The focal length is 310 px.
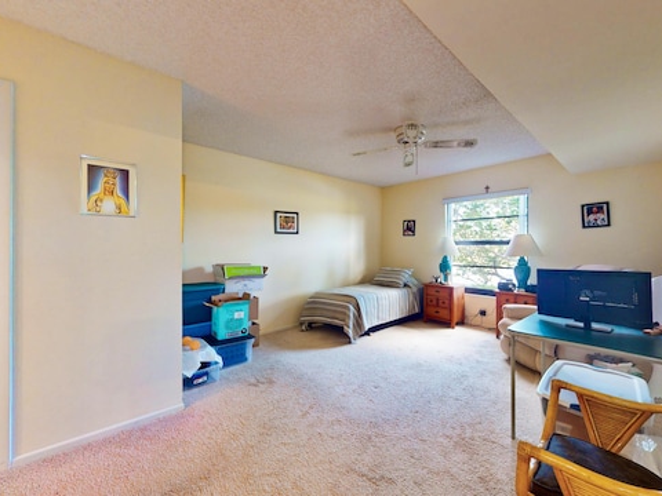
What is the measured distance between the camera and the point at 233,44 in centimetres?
185

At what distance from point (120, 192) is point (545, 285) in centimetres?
295

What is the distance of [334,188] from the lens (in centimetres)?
536

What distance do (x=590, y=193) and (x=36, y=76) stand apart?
537 centimetres

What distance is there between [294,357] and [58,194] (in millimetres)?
2512

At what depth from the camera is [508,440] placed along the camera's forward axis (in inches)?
77.9

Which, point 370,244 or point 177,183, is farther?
point 370,244

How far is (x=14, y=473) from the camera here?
1.68 m

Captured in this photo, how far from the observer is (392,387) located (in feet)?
8.93

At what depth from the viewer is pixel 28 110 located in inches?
68.3

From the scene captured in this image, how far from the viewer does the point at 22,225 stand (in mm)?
1724

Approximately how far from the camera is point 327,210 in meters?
5.25

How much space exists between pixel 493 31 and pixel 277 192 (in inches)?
138

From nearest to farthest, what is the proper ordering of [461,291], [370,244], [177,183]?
[177,183]
[461,291]
[370,244]

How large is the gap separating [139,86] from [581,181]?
4.86 metres

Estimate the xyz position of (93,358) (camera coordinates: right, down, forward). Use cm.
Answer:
(-147, 69, 194)

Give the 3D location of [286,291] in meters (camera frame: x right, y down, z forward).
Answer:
(-0.67, 0.65, 4.68)

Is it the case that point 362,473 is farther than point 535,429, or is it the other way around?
point 535,429

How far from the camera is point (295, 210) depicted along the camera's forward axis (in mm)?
4817

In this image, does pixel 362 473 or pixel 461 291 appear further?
pixel 461 291

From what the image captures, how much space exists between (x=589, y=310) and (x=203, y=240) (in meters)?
3.72

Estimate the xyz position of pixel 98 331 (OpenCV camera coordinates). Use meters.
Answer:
(-1.45, 0.52, 1.95)

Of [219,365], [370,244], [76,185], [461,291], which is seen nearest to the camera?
[76,185]
